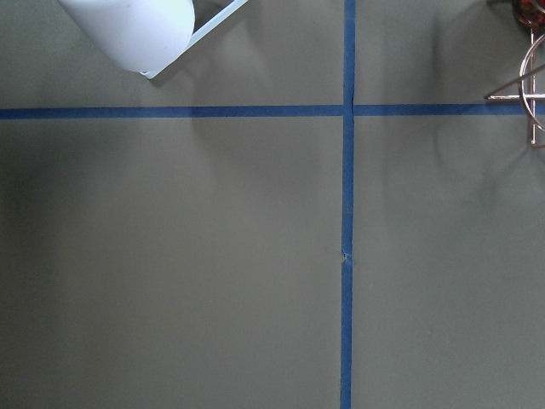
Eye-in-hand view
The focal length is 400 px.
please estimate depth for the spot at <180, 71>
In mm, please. approximately 364 mm
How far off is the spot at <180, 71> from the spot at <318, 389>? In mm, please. approximately 323 mm
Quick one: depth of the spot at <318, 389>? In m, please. approximately 0.372 m
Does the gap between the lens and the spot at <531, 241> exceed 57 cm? no
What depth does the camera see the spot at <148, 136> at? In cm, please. approximately 36.9 cm
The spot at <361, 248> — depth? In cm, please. approximately 36.3 cm
